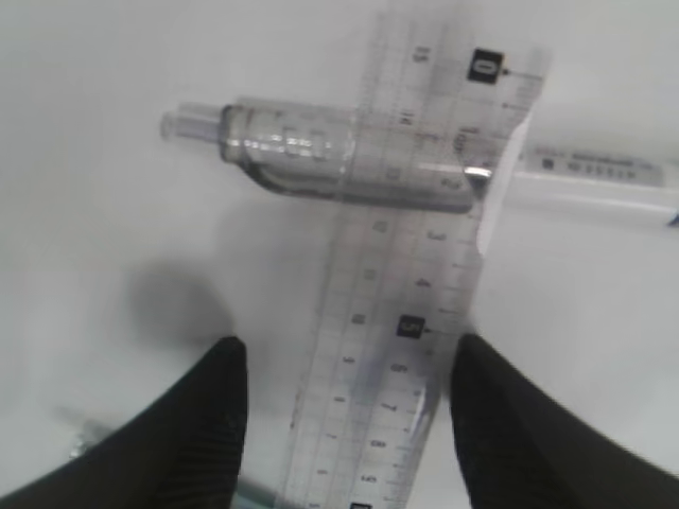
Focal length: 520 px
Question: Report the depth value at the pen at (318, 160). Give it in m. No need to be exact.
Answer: 0.09

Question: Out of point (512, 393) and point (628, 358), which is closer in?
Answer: point (512, 393)

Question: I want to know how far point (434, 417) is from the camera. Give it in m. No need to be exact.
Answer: 0.12

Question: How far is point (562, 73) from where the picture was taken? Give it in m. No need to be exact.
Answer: 0.09

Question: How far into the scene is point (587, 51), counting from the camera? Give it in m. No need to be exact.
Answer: 0.09

